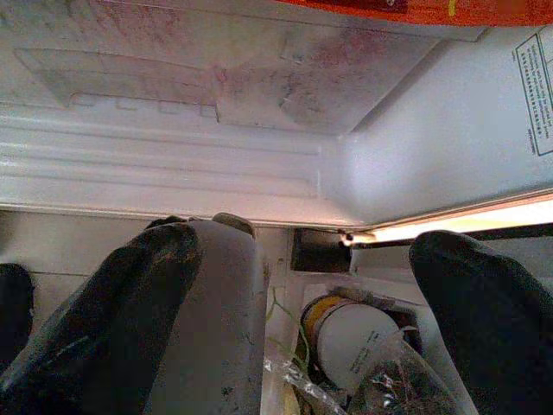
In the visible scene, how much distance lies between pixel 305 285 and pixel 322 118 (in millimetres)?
282

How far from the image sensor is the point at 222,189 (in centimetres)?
42.9

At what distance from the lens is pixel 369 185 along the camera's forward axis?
1.371ft

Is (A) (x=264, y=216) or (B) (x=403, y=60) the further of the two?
(A) (x=264, y=216)

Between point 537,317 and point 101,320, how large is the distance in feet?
0.250

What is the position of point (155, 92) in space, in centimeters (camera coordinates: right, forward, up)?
(-13.1, 37.7, 11.8)

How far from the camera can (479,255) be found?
0.079 m

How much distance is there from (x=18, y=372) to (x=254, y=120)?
1.251ft

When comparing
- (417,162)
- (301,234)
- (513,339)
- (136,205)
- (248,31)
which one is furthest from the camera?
(301,234)

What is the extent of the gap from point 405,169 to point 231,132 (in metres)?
0.210

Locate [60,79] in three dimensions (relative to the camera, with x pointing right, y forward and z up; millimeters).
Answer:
(-217, 352, 125)

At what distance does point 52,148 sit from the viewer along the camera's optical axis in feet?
1.336

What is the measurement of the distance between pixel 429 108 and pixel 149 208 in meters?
0.316

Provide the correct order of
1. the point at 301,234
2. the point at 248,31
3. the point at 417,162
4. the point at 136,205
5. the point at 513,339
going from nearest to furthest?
the point at 513,339, the point at 248,31, the point at 417,162, the point at 136,205, the point at 301,234

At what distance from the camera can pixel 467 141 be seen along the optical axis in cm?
24.8

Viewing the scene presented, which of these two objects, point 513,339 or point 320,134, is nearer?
point 513,339

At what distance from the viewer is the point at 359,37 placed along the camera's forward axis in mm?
246

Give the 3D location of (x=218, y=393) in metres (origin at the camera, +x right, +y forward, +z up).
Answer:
(-0.016, 0.094, -0.051)

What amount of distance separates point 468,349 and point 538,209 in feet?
0.533

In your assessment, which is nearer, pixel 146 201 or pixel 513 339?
pixel 513 339

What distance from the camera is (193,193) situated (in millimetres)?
424

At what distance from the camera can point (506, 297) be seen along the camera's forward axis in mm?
67

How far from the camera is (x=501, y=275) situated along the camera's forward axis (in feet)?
0.233
